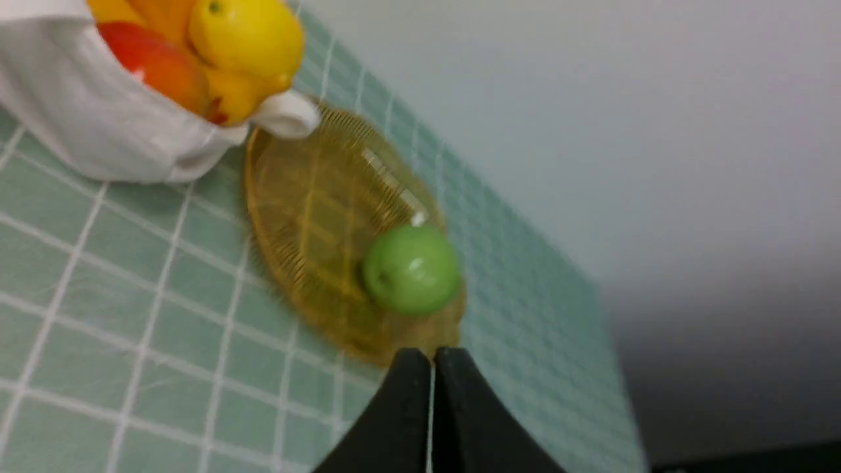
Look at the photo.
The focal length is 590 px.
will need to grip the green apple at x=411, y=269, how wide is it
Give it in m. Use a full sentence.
A gripper closing on the green apple at x=411, y=269 needs an opening of about 0.067 meters.

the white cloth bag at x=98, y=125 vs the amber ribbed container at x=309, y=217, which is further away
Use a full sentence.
Of the two, the white cloth bag at x=98, y=125 and the amber ribbed container at x=309, y=217, the farther is the amber ribbed container.

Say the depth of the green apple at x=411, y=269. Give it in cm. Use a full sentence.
In this image, the depth of the green apple at x=411, y=269 is roughly 39.5 centimeters.

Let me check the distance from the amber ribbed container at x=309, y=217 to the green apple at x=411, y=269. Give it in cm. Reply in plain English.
Straight-line distance, the amber ribbed container at x=309, y=217 to the green apple at x=411, y=269: 8.0 centimeters.

